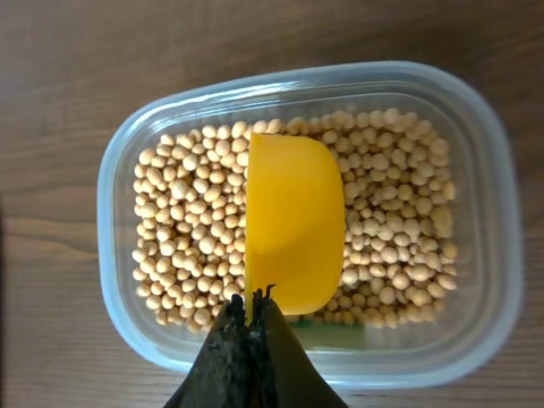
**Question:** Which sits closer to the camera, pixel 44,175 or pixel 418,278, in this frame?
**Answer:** Pixel 418,278.

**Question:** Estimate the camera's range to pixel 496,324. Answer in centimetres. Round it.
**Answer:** ~12 cm.

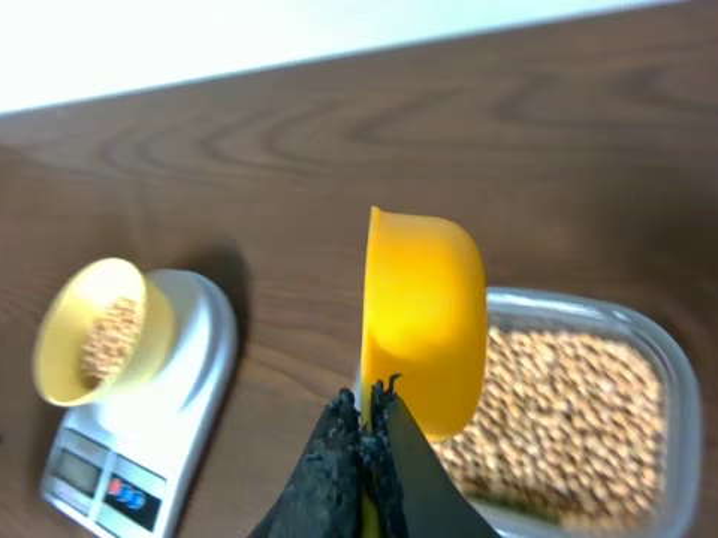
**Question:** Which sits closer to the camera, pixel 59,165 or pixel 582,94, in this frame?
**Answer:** Pixel 582,94.

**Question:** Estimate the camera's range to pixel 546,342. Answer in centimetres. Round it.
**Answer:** ~26 cm.

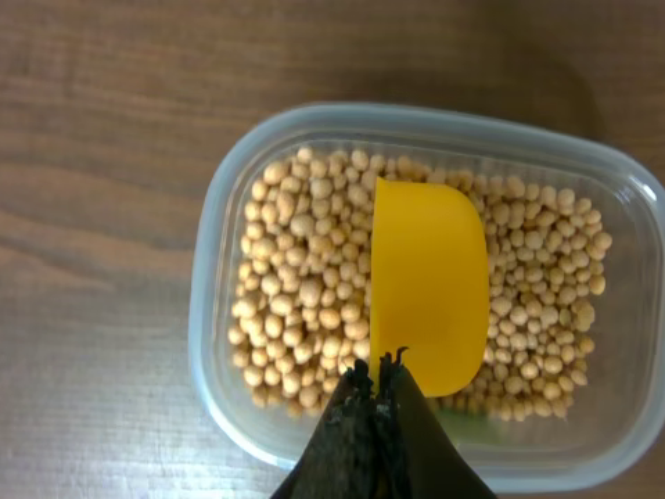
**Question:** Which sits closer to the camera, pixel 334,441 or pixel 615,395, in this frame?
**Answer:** Pixel 334,441.

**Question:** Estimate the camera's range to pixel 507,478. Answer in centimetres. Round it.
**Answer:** ~14 cm.

